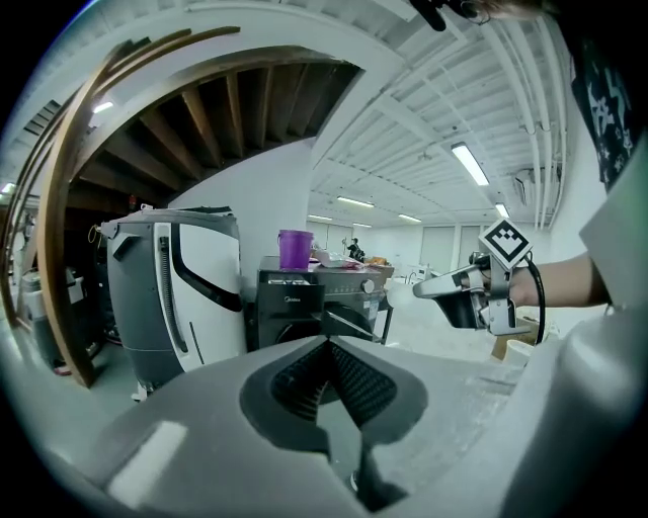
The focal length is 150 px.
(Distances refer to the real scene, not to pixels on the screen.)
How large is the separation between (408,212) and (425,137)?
4137 mm

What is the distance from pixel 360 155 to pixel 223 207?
2.503m

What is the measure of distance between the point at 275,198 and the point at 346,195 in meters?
3.024

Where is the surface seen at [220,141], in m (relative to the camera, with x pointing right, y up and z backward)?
(-1.055, 1.205, -1.124)

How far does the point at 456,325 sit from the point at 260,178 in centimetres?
215.7

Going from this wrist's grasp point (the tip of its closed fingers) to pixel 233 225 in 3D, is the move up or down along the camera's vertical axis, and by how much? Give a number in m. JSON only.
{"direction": "up", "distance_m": 0.238}

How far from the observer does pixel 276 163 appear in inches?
69.22

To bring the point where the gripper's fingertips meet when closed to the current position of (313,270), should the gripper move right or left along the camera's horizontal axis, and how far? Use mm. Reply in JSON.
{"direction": "left", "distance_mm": 58}

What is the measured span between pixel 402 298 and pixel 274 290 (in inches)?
13.16

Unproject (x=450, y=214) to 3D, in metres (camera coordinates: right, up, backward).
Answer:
(4.188, 1.523, -4.169)

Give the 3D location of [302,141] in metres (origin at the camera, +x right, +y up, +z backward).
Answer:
(-0.319, 1.681, -1.817)

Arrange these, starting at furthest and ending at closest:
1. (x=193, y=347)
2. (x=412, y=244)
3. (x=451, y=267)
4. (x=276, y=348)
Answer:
(x=412, y=244)
(x=451, y=267)
(x=193, y=347)
(x=276, y=348)

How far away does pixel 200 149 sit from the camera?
3.286 ft

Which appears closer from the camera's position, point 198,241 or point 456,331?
point 198,241

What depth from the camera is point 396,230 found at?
20.843 feet

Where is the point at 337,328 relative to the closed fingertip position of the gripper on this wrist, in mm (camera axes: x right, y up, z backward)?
(46, -237, -507)

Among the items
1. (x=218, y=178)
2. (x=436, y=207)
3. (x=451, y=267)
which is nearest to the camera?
(x=218, y=178)

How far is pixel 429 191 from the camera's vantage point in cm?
308.6

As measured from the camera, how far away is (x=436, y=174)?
2.301 m

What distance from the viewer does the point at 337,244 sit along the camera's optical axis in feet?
20.371

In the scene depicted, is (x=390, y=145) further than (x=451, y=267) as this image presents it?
No

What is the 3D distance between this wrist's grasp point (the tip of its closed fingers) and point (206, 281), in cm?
70.6

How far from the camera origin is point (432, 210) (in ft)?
14.005

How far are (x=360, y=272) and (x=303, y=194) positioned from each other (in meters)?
1.725

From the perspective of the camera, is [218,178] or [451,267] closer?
[218,178]

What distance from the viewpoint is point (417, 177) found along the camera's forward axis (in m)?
2.624

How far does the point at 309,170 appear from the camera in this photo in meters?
2.008
